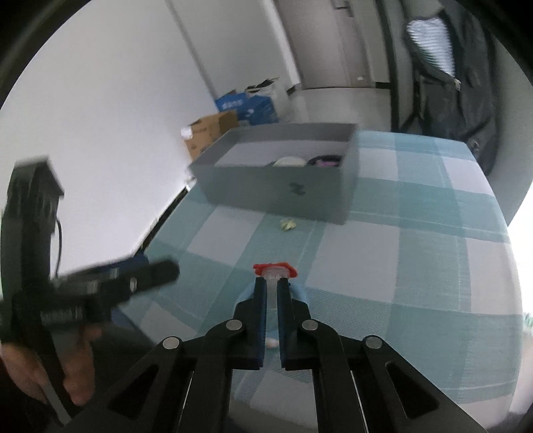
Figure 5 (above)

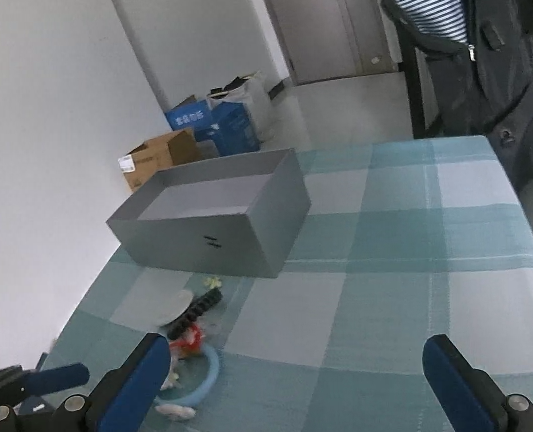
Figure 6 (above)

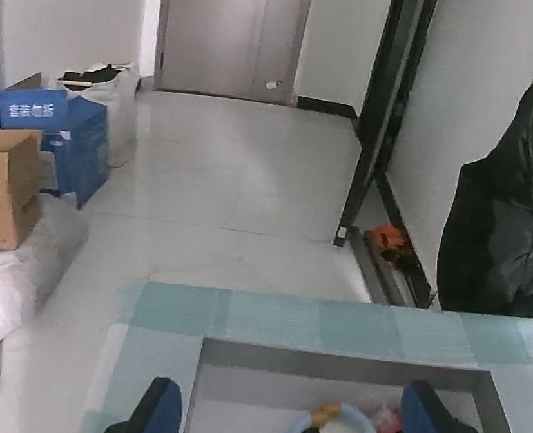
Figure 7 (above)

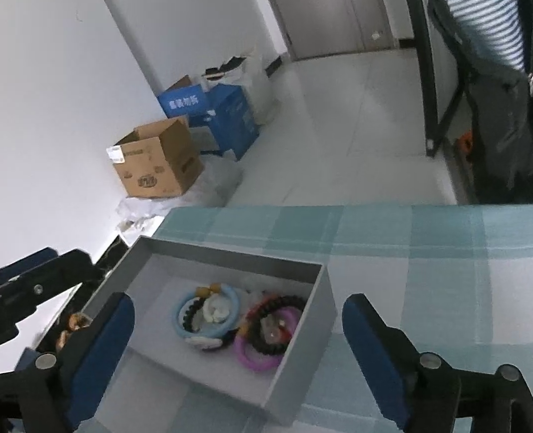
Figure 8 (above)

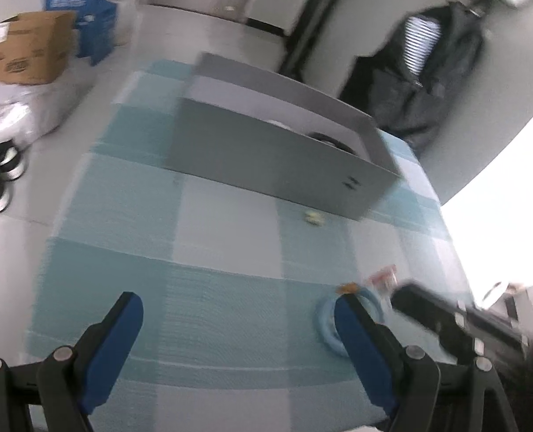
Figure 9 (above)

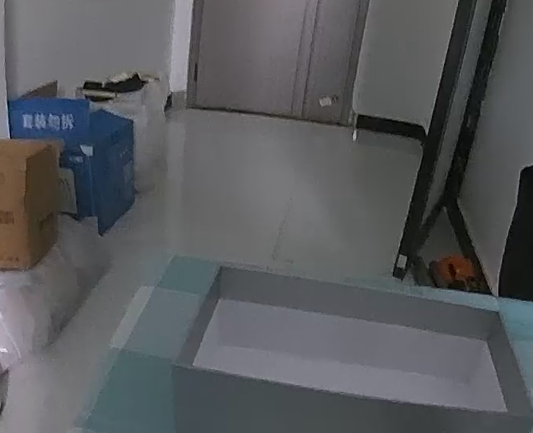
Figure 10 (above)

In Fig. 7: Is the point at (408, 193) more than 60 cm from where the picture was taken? yes
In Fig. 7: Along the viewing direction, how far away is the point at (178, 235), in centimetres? The camera's distance to the point at (178, 235) comes out to 109.5 cm.
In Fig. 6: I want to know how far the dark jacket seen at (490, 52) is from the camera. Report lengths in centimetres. The dark jacket seen at (490, 52) lies at roughly 27.2 cm from the camera.
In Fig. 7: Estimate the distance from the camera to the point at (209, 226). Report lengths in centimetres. The estimated depth of the point at (209, 226) from the camera is 116.1 cm.
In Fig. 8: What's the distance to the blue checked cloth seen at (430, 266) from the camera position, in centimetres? The camera's distance to the blue checked cloth seen at (430, 266) comes out to 22.4 cm.
